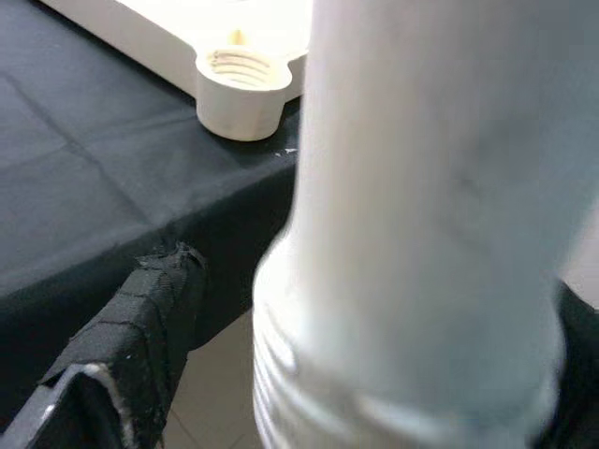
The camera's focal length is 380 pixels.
Operator: which one is more distant point (101, 220) or point (195, 127)
Robot: point (195, 127)
Operator: Tell me how far into the scene the open corner socket at pixel (242, 79) sits, measured from the camera. I need it in metres. Leave out the unit.
Robot: 0.230
Operator: Estimate the distance from the camera to point (130, 251). I need it in metres. Leave out the unit.
Robot: 0.154
Operator: Tell me how far into the scene point (441, 32) sits, measured from the camera. I need it in metres. Leave out the unit.
Robot: 0.052
